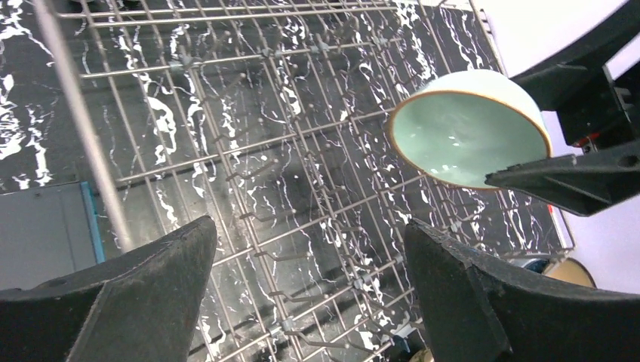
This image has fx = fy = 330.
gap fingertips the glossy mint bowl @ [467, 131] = 18.3 centimeters
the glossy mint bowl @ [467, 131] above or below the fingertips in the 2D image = above
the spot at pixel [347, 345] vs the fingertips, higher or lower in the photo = lower
